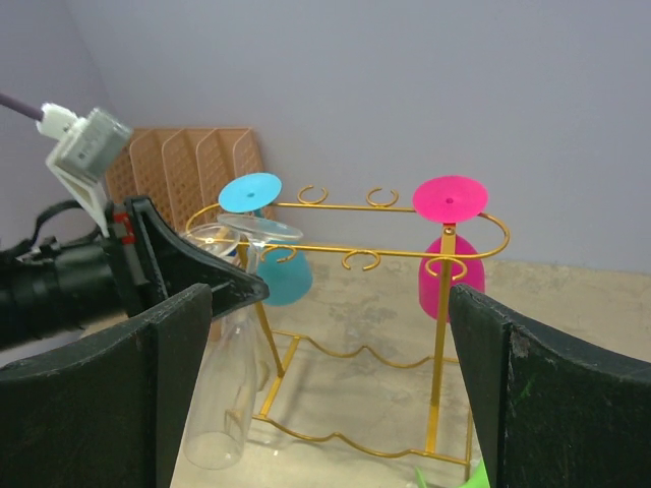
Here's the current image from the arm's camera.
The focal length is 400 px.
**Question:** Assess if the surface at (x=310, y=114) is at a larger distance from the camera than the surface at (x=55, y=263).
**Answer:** Yes

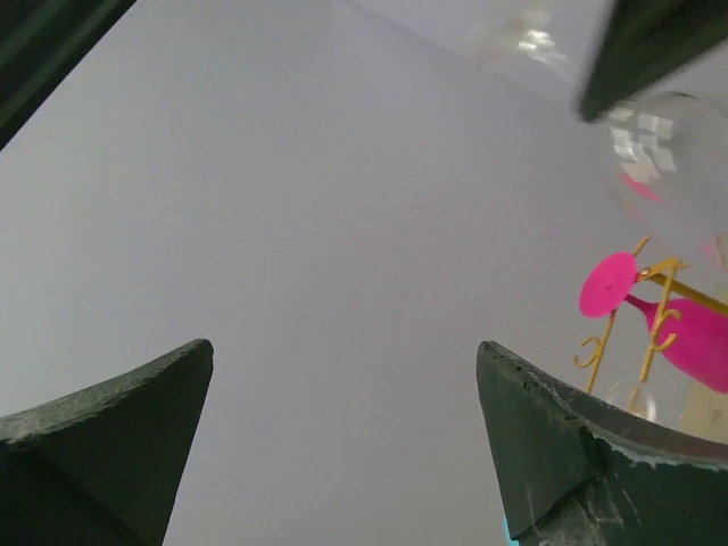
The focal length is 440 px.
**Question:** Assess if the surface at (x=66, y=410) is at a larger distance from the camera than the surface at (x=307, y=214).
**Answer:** No

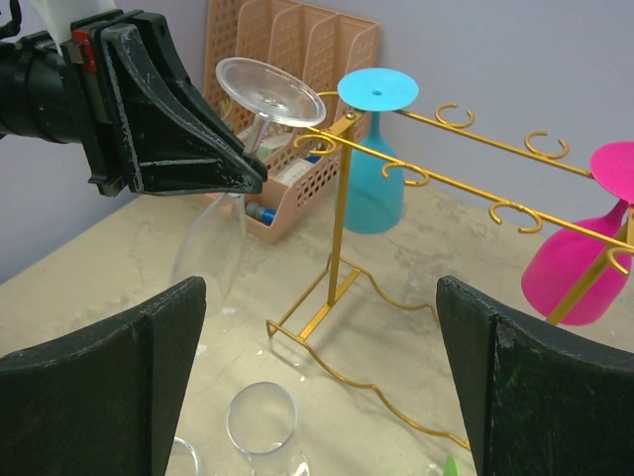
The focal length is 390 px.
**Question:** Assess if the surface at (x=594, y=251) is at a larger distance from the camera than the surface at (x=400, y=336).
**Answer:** No

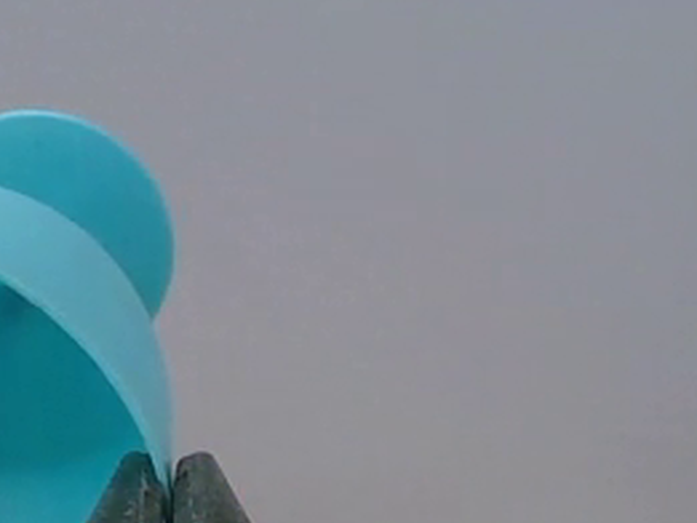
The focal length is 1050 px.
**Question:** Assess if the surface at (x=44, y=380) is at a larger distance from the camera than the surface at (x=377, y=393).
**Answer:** No

